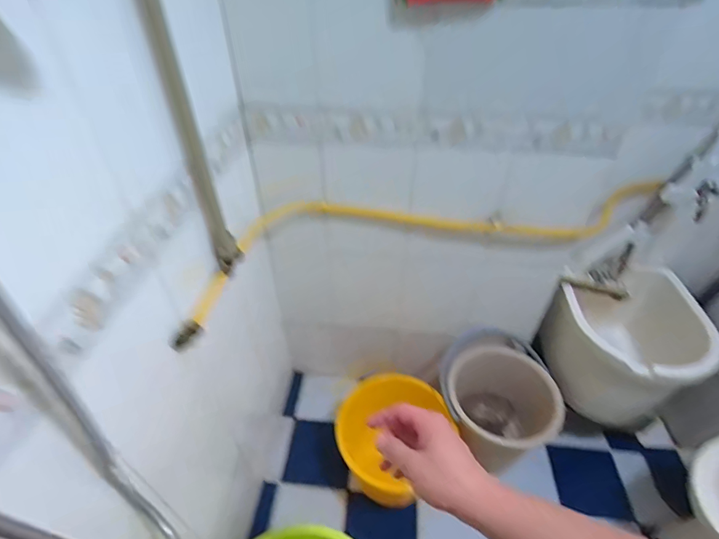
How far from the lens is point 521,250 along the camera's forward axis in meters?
1.04

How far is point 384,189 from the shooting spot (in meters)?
0.89

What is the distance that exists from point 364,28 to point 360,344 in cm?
91.3

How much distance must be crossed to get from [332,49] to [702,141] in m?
0.81

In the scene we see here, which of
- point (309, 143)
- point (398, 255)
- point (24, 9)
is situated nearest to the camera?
point (24, 9)

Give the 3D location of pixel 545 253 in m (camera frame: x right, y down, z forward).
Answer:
(0.480, -0.042, 1.026)

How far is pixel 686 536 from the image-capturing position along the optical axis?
1111 millimetres

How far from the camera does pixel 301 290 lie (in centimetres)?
119.1

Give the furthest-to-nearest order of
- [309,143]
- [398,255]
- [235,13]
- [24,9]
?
[398,255], [309,143], [235,13], [24,9]

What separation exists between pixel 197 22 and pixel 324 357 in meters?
1.00

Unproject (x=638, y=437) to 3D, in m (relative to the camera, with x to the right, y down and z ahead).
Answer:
(0.935, 0.564, 1.329)

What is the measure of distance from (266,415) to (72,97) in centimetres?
103.0

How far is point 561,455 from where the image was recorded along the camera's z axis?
126.4cm

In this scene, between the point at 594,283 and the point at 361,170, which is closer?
the point at 361,170

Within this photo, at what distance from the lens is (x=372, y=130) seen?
0.81 m

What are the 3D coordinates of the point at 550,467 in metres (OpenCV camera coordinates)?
(0.609, 0.633, 1.269)

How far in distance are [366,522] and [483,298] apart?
0.71m

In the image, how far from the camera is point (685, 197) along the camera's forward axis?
99.2 cm

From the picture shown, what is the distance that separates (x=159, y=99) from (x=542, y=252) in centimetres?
90.8

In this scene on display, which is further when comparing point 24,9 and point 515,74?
point 515,74

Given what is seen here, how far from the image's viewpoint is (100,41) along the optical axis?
411 millimetres

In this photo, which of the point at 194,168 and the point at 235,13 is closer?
the point at 194,168

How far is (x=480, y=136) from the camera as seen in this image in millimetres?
804
